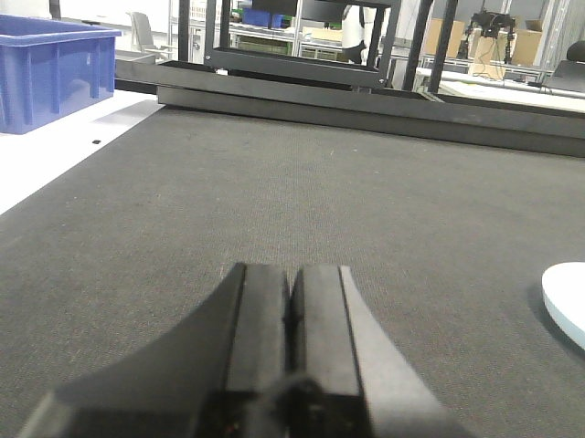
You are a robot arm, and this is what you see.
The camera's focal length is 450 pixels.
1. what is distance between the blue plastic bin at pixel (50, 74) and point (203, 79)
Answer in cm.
33.5 centimeters.
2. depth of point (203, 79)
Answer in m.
1.050 meters.
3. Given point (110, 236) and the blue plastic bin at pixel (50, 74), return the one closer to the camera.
Point (110, 236).
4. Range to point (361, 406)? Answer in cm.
6.8 centimeters.
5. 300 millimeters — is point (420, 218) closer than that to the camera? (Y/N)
N.
